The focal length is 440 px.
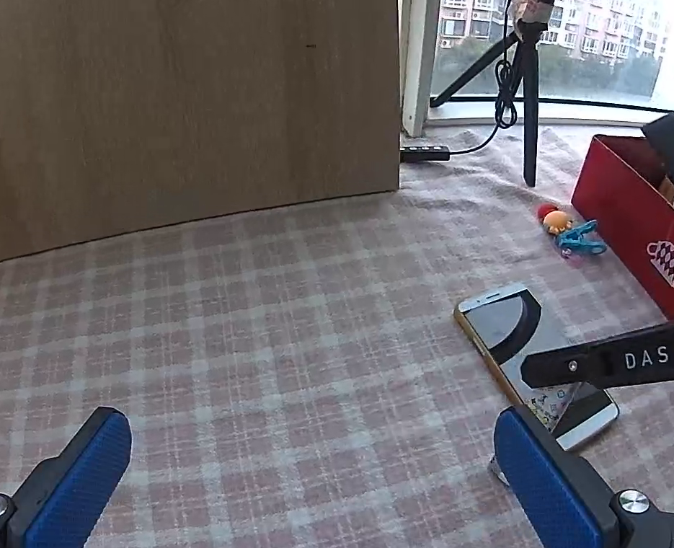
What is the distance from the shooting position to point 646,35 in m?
0.574

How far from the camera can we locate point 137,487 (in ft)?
0.743

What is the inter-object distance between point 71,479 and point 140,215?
0.357m

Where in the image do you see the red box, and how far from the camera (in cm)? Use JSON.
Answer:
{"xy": [644, 231], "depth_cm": 35.1}

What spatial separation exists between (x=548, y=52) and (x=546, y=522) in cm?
69.7

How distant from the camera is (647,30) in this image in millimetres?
567

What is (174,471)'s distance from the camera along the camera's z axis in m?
0.238

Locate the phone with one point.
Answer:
(528, 346)

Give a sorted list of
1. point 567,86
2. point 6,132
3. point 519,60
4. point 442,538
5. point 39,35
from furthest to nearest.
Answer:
1. point 567,86
2. point 519,60
3. point 6,132
4. point 39,35
5. point 442,538

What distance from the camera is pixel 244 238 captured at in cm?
39.3

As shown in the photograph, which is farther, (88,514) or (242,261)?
(242,261)

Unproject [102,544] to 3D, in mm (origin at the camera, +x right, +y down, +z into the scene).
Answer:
(-136, 159, 197)

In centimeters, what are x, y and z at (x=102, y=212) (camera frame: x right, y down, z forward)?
(-22.2, -5.9, 37.5)

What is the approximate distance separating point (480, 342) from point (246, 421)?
0.564 feet

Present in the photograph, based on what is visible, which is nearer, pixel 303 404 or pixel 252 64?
pixel 303 404

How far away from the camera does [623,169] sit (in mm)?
360

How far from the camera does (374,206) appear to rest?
1.415 feet

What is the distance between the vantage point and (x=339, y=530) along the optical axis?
0.717 feet

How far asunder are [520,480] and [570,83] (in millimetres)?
730
